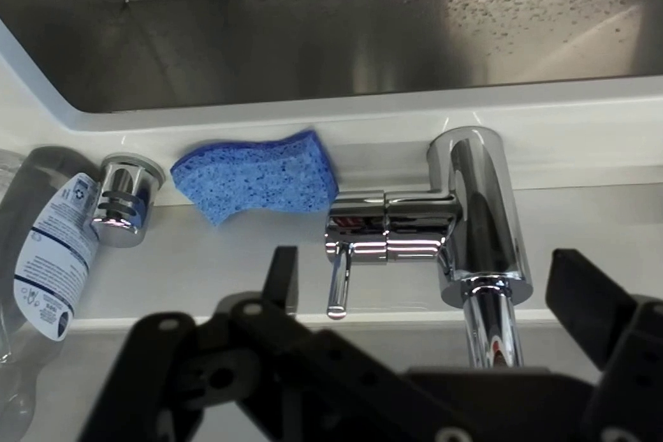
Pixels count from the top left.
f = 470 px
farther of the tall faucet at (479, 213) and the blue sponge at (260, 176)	the blue sponge
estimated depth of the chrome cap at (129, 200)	13 in
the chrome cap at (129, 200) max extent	3 in
